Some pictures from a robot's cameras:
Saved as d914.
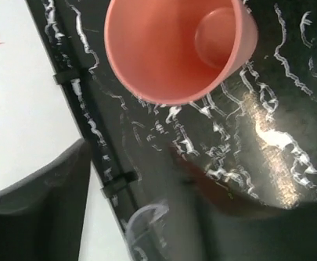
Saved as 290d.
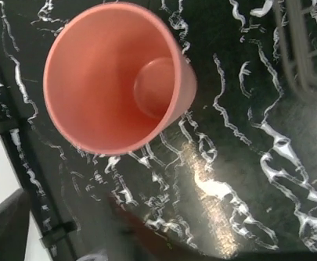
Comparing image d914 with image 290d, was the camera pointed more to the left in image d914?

Yes

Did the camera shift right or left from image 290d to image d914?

Left

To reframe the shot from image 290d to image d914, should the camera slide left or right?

Left

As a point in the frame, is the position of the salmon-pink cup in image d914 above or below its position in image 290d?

Above

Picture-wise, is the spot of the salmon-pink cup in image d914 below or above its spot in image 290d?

Above

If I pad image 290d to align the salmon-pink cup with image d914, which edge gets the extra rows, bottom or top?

Bottom

